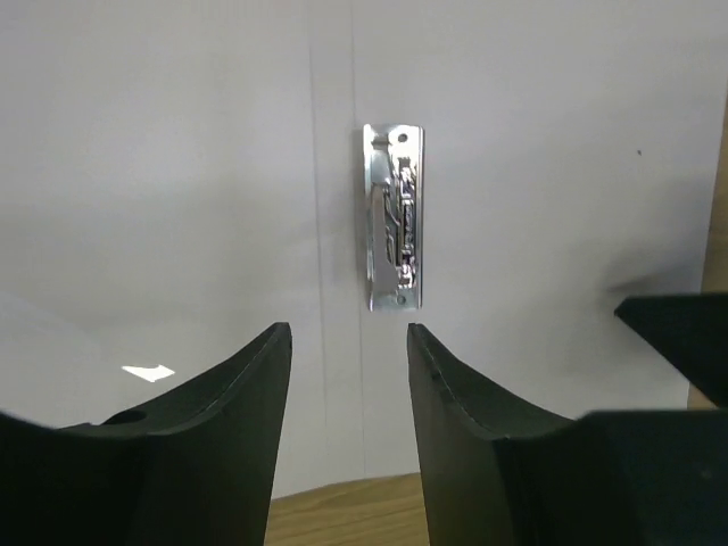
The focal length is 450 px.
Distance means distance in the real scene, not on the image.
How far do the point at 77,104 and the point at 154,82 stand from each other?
3.5cm

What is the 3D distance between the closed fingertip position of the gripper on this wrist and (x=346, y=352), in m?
0.10

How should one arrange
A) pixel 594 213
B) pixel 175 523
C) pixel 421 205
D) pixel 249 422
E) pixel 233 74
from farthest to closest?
pixel 594 213
pixel 421 205
pixel 233 74
pixel 249 422
pixel 175 523

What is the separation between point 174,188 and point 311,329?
99 millimetres

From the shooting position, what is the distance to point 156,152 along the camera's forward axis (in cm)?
21.1

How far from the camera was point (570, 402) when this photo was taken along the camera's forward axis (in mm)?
290

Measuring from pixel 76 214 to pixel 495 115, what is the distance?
219 millimetres

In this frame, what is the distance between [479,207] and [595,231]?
0.08 m

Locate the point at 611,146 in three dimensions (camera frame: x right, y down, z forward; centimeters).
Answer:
(14.5, -7.9, 26.2)

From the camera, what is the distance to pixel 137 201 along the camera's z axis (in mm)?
213

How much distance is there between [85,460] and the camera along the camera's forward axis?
4.5 centimetres

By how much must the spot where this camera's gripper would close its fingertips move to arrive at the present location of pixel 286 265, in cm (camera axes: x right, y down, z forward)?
(-3.6, -2.5, 8.5)

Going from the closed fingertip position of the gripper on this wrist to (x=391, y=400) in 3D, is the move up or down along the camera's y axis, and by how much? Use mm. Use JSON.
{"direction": "down", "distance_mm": 53}

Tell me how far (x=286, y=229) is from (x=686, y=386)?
11.59 inches

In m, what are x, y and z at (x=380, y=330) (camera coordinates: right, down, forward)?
(0.008, 0.029, 0.252)

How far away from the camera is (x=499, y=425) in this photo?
0.221 ft

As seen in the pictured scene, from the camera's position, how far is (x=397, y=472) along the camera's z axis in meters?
0.27

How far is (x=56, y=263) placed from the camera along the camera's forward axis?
0.21m

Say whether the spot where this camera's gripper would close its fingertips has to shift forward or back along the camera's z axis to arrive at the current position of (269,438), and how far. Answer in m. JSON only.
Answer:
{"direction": "back", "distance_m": 0.038}

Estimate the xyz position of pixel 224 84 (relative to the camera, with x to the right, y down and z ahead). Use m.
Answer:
(-0.068, -0.093, 0.212)

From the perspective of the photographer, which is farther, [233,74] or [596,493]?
[233,74]

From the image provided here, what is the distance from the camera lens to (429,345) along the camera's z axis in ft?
0.39

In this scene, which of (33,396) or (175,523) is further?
(33,396)

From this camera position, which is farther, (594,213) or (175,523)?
(594,213)

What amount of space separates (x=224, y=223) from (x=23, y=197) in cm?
9.0

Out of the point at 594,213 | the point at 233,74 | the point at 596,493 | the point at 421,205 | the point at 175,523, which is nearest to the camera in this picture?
the point at 596,493

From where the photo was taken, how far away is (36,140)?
19.9cm
